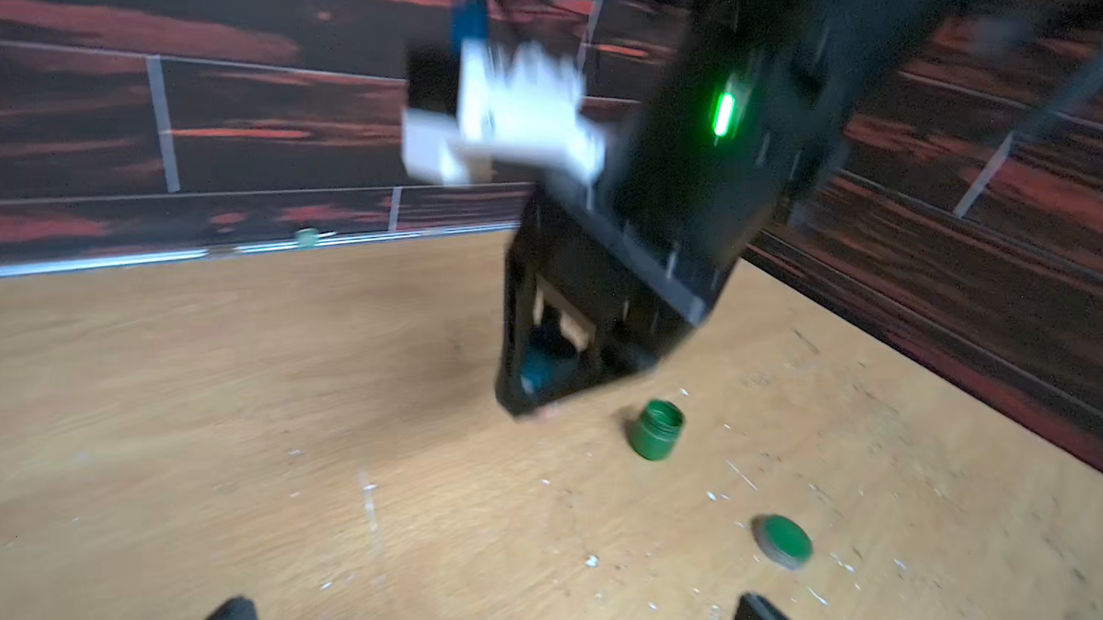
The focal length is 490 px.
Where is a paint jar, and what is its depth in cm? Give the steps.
Pixel: (654, 435)
Edge pixels: (642, 456), (669, 402)
Size in the image = sqrt((669 - 642)^2 + (456 - 402)^2) = 60 px
Physical size: about 4.3 cm
Depth = focal length * physical size / size in the image = 490 * 4.3 / 60 = 35.1 cm
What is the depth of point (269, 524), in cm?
27.1
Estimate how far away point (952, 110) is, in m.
0.57
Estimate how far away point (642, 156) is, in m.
0.15
